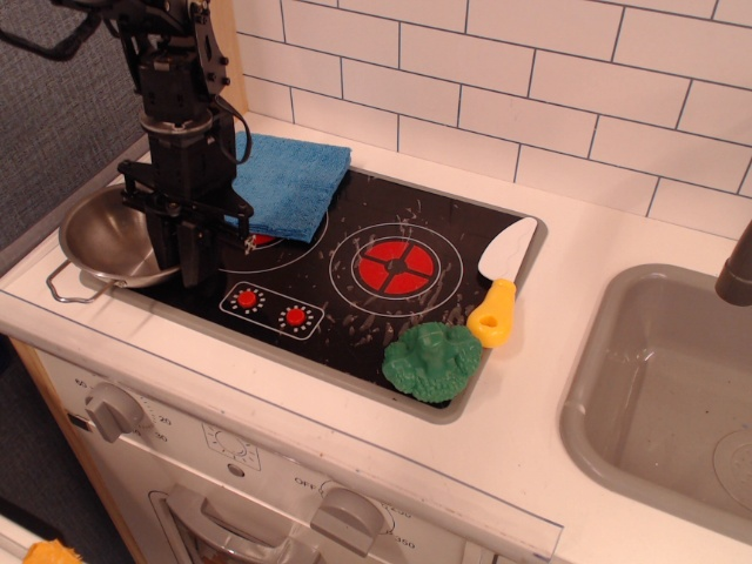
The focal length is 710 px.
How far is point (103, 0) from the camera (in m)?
0.294
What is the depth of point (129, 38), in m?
0.380
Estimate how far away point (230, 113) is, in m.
0.427
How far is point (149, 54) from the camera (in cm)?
38.8
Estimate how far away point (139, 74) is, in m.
0.386
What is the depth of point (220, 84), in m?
0.411
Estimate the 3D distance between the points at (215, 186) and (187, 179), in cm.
2.4
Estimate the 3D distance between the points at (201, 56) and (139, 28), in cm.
3.3
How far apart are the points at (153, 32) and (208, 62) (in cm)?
3.3
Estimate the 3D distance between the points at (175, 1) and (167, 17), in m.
0.011
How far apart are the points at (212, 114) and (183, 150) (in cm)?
3.0
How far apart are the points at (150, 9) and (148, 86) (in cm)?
6.5
